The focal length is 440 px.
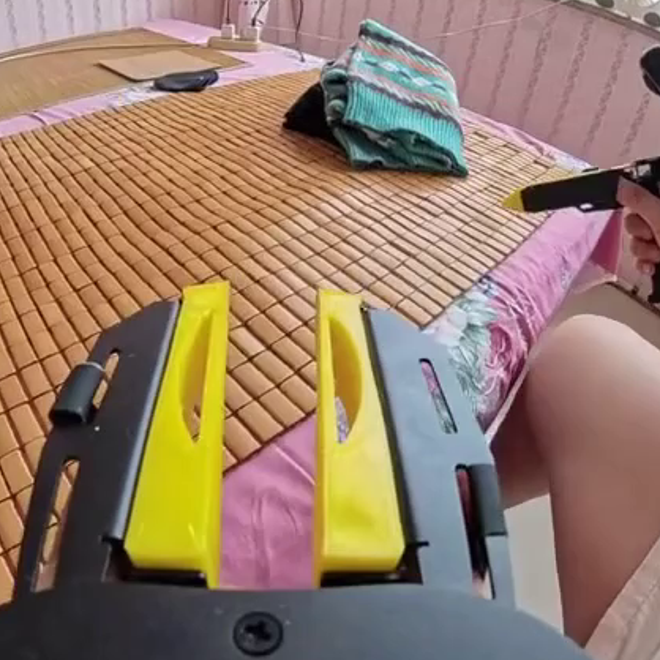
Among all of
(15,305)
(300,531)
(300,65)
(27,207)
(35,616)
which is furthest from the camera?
(300,65)

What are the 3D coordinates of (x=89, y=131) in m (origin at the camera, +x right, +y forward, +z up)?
(-0.510, 0.793, 0.420)

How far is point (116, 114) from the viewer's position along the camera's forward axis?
86.7 cm

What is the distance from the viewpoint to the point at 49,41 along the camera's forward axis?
1488 mm

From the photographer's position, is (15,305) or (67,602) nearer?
(67,602)

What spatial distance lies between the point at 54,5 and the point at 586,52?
2.243m

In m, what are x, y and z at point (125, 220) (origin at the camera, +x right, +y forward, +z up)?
(-0.299, 0.591, 0.159)

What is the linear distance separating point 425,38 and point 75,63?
4.691ft

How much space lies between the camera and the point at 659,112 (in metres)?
1.216

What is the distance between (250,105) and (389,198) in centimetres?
49.5

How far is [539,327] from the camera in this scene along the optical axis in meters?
0.606

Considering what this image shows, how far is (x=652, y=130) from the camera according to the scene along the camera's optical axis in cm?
126.2

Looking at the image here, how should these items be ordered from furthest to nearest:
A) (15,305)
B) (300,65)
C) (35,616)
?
(300,65), (15,305), (35,616)

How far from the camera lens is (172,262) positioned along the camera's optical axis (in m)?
0.538

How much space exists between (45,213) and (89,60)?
1.063m

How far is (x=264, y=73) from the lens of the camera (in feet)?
3.911

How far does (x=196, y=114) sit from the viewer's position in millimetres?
894

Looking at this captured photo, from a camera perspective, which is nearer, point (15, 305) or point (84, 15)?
point (15, 305)

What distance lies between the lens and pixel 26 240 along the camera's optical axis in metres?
0.530

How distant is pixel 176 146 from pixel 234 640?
87.4 cm

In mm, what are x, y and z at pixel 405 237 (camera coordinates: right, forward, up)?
(112, 643, 135)

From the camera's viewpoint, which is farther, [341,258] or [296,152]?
[296,152]

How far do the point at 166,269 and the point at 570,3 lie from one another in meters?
1.696
